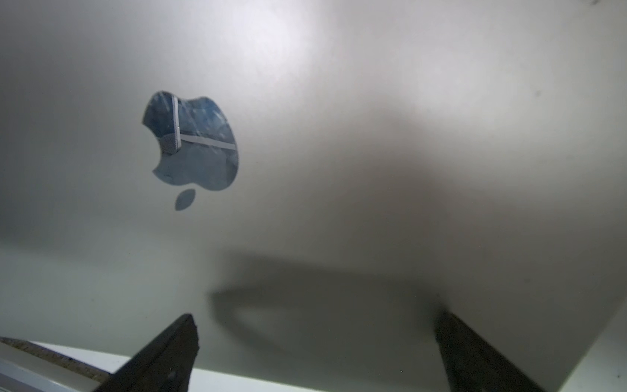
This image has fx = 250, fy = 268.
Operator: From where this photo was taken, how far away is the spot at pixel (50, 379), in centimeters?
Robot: 17.9 centimeters.
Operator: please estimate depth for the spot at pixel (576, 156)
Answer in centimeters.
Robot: 7.6 centimeters.
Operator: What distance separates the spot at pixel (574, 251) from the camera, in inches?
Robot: It's about 3.4 inches away.
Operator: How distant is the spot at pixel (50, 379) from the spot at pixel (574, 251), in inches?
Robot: Roughly 11.9 inches.
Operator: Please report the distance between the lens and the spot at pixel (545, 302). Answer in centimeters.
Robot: The depth is 9.5 centimeters.
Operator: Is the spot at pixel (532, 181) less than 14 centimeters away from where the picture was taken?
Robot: Yes.
